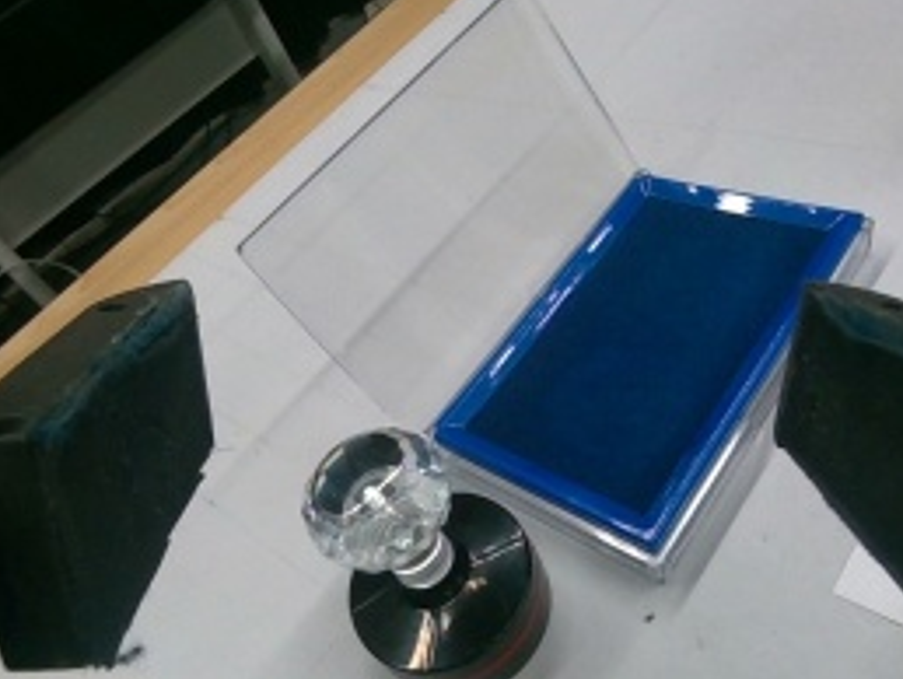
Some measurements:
width of the faceted crystal knob at 376,509 in scene - 3cm
